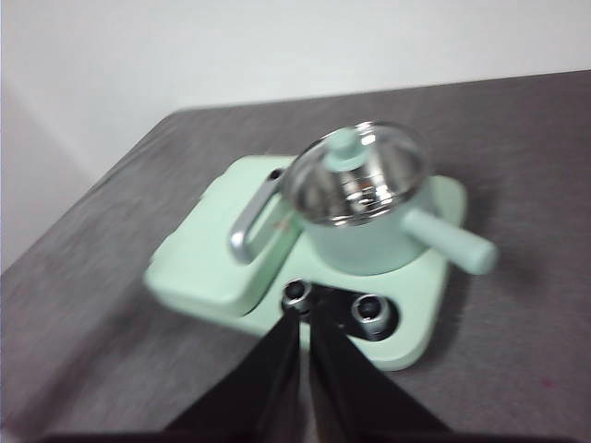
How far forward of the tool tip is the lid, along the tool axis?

~0.318 m

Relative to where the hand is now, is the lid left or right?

right

